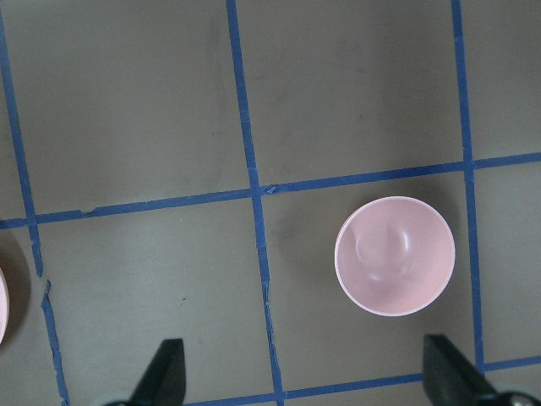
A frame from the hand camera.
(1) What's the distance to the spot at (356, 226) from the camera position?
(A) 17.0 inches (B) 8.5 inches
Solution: (A)
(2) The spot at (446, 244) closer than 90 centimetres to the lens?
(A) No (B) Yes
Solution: (B)
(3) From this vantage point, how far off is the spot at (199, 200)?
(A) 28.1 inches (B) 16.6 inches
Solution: (B)
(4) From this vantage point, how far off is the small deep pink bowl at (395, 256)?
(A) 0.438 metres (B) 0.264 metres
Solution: (A)
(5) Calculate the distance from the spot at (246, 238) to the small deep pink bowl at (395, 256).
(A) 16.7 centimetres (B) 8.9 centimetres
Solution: (A)
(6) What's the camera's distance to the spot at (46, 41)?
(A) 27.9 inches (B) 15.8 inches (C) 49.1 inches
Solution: (B)
